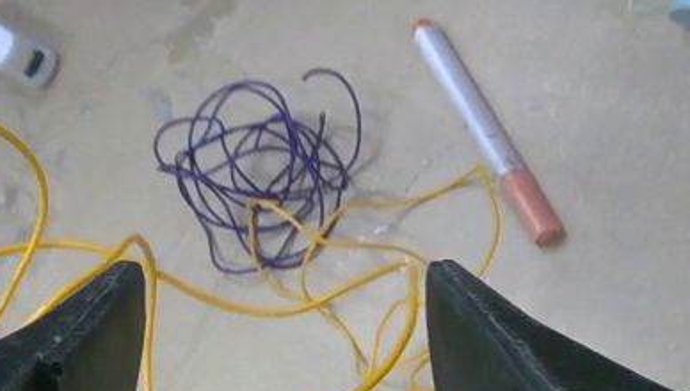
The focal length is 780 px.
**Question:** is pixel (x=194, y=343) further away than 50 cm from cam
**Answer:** No.

